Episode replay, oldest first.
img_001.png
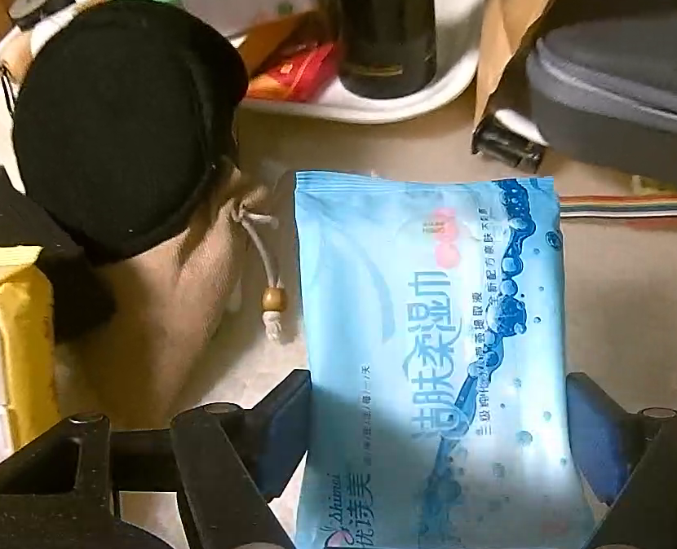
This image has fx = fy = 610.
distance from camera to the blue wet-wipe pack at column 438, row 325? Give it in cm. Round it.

13

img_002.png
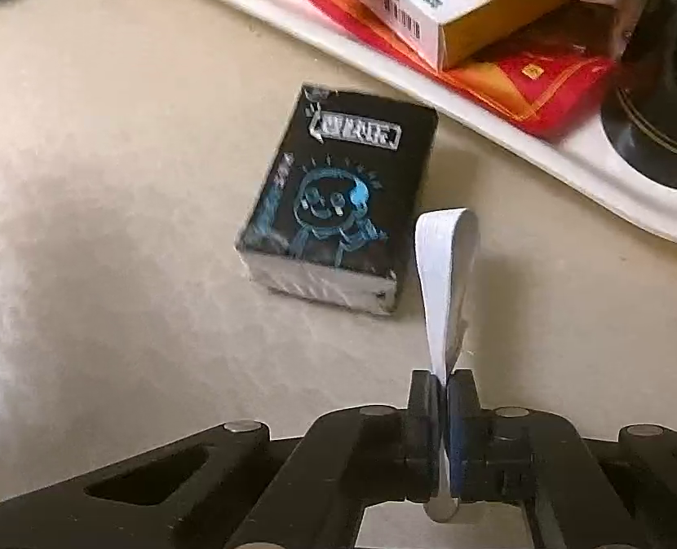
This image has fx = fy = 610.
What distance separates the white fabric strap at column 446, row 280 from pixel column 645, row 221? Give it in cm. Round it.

10

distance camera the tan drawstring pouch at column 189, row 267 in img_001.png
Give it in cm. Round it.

28

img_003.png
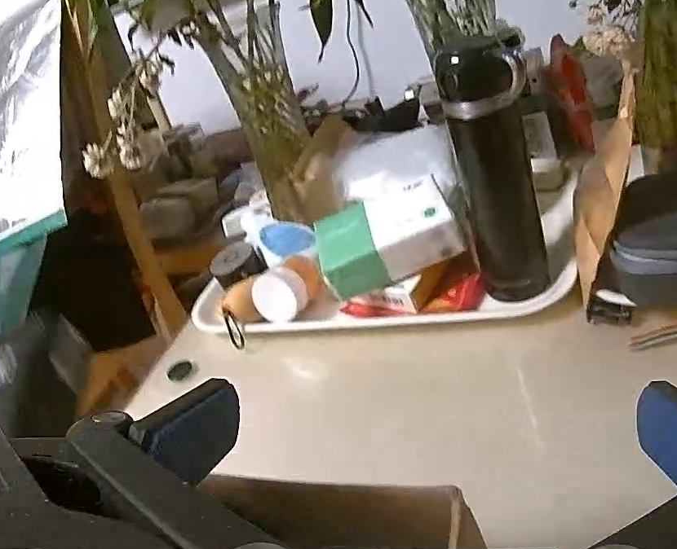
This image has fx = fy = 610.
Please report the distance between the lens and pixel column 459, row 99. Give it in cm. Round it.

47

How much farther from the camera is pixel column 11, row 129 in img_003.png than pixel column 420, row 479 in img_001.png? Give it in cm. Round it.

71

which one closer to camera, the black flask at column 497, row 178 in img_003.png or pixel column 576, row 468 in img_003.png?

pixel column 576, row 468 in img_003.png

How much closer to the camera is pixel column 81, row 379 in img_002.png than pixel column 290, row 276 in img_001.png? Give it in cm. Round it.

12

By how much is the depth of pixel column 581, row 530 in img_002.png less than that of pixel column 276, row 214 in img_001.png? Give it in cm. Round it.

27

